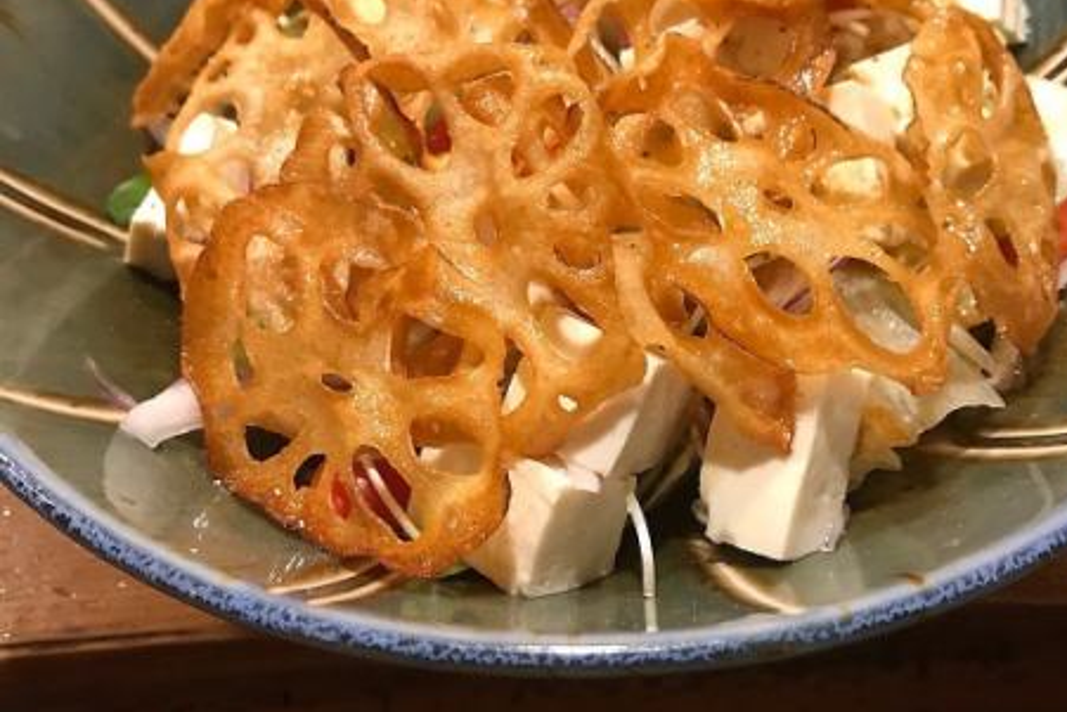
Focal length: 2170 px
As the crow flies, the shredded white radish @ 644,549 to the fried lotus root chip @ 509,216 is 5.4 cm.
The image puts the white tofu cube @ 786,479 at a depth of 31.4 cm.
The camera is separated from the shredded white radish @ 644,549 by 32.3 cm.
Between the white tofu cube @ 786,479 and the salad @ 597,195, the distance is 4.9 cm.
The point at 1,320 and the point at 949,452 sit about 15.0 cm from each other.
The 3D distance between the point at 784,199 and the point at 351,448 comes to 7.4 cm.
